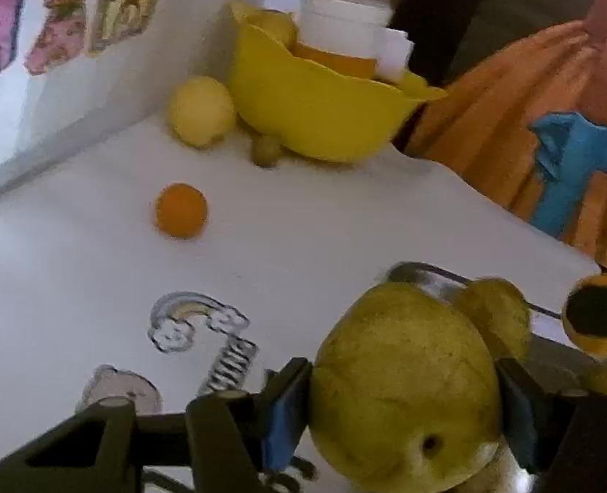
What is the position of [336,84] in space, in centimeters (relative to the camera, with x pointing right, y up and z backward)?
(2.3, 12.9, -41.4)

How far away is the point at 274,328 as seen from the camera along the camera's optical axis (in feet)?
0.95

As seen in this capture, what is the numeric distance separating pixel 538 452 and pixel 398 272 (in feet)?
0.88

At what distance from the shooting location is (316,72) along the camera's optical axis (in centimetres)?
41.0

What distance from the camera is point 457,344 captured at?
12.8cm

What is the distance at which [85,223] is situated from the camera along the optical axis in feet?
0.97

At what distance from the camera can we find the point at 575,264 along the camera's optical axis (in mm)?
548

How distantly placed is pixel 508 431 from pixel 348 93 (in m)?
0.35

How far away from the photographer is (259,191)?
0.41 m

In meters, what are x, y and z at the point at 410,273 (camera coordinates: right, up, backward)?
(0.075, -0.019, -0.371)

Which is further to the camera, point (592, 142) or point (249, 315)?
point (592, 142)

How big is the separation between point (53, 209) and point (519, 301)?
285mm

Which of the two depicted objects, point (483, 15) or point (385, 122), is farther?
point (483, 15)

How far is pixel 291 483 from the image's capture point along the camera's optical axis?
21.0 centimetres

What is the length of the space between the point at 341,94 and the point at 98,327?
272mm

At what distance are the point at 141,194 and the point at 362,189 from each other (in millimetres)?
216

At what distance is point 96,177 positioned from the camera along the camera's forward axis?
1.105 ft

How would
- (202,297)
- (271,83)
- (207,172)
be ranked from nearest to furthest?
(202,297) < (207,172) < (271,83)

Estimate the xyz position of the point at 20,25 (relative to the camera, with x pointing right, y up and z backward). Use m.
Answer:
(-0.141, 0.103, -0.217)

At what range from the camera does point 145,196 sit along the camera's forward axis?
1.134 ft

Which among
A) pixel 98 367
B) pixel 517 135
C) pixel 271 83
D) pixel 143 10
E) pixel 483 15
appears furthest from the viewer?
pixel 517 135

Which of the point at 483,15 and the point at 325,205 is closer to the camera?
the point at 325,205

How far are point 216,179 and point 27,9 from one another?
8.23 inches
